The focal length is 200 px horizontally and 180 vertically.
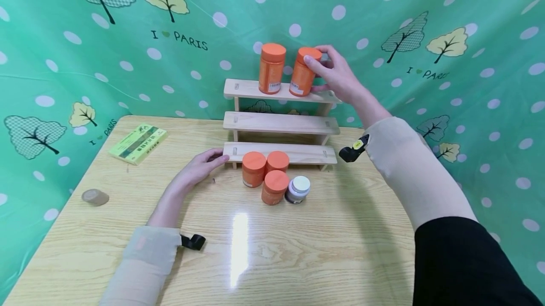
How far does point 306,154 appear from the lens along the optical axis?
0.524m

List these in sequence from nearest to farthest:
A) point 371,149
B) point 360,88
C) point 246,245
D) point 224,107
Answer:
point 371,149 < point 360,88 < point 246,245 < point 224,107

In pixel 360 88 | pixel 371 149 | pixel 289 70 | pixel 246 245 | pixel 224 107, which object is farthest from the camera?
pixel 224 107

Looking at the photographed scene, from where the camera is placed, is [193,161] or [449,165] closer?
[193,161]

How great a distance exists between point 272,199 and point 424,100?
22.23 inches

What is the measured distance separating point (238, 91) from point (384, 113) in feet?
1.054

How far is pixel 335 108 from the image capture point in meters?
0.608

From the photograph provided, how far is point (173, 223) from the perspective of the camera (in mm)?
383

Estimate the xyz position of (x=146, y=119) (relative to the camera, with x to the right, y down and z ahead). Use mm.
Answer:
(-396, -114, 607)

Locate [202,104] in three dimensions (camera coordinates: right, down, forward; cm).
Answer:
(-21.6, -15.9, 58.5)

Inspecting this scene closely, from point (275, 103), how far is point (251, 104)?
7.3 cm

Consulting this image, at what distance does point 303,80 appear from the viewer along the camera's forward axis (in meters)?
0.451

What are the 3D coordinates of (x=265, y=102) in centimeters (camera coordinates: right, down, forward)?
(-3.0, -16.5, 57.7)

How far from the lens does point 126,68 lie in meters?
0.472

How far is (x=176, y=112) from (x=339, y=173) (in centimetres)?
52.8

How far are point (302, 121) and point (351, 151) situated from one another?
19.6 centimetres

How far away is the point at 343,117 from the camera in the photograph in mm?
633

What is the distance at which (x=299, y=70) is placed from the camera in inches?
17.29

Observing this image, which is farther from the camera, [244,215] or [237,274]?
[244,215]

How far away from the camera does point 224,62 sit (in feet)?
1.509

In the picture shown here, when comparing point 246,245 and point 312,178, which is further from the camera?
point 312,178

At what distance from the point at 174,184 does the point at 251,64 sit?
34.8 cm

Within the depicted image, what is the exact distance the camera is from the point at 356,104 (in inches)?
14.78
